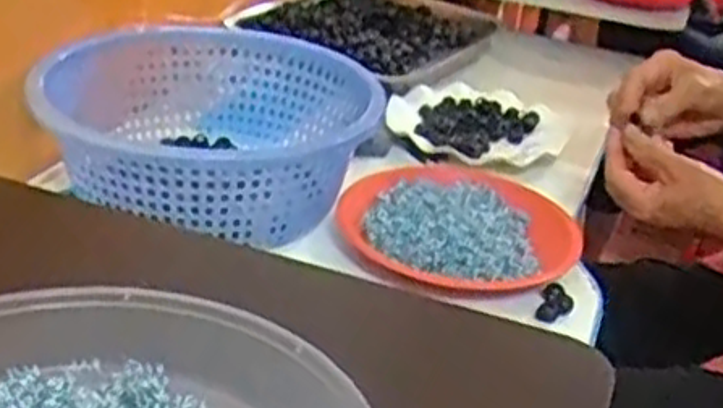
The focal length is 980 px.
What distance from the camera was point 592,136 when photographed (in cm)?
107.9

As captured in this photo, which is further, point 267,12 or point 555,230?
point 267,12

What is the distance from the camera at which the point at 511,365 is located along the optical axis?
1.726 feet

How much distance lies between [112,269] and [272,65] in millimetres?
403

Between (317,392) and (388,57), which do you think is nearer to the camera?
(317,392)

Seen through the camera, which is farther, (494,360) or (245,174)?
(245,174)

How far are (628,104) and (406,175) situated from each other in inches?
8.25

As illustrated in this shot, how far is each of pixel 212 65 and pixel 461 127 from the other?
257mm

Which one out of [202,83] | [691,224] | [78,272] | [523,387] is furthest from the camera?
[202,83]

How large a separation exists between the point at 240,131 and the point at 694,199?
1.402 ft

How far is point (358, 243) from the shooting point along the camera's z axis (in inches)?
30.53

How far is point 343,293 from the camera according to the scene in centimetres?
55.1

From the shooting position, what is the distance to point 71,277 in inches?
23.03

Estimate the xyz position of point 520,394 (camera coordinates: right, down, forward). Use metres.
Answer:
(0.085, 0.101, 0.522)

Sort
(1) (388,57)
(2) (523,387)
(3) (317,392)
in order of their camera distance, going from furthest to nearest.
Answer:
(1) (388,57), (2) (523,387), (3) (317,392)

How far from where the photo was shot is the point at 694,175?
78.6 centimetres

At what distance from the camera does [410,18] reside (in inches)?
51.91

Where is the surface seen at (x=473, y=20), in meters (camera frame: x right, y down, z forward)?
(0.152, -0.249, 1.325)

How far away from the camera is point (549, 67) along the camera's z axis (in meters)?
1.387

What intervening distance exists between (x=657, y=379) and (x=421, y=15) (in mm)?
668

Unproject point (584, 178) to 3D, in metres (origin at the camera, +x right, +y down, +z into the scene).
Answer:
(0.227, -0.025, 0.990)

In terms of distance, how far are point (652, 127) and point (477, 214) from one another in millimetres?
201

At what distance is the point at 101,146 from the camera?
0.703m
